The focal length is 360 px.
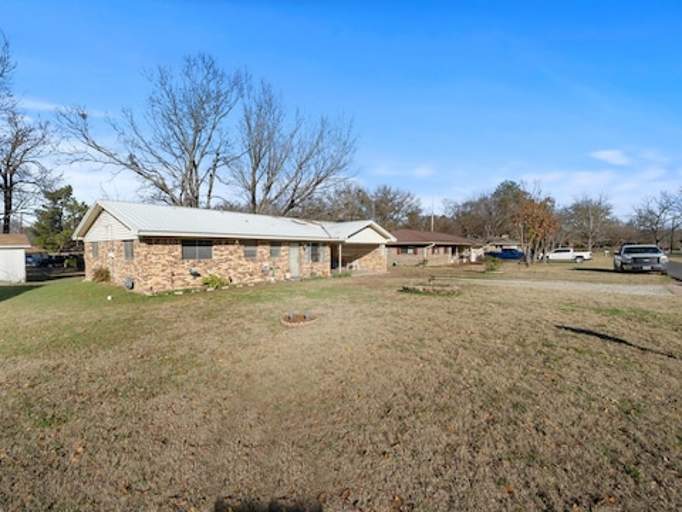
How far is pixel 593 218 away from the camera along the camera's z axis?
2396 inches

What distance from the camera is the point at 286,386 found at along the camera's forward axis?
4928 mm

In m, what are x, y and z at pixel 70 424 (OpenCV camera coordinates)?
(-3.02, 1.87, 3.68)

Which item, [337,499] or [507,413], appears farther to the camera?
[507,413]

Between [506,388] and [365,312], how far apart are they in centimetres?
526

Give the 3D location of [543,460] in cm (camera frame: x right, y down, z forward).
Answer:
(177, 182, 342)

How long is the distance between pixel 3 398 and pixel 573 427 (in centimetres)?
673

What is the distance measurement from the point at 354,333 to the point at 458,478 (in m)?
4.61

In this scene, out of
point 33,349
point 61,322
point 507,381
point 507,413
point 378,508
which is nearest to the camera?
point 378,508

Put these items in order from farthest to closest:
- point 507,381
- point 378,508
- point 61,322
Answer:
point 61,322, point 507,381, point 378,508

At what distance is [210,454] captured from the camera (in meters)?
3.32

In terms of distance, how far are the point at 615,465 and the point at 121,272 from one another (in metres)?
16.6

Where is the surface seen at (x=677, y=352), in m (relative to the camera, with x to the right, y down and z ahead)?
(5.60, 1.62, 6.72)

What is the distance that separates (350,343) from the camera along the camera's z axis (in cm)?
693

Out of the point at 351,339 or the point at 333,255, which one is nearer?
the point at 351,339

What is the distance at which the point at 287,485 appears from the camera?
2956 mm

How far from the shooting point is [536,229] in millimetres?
31819

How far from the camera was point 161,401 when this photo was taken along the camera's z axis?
4.31 metres

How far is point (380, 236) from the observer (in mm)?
25383

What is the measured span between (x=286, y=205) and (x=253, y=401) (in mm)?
29862

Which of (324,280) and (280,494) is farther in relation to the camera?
(324,280)

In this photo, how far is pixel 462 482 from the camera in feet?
10.0

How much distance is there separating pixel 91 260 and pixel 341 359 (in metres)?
18.0
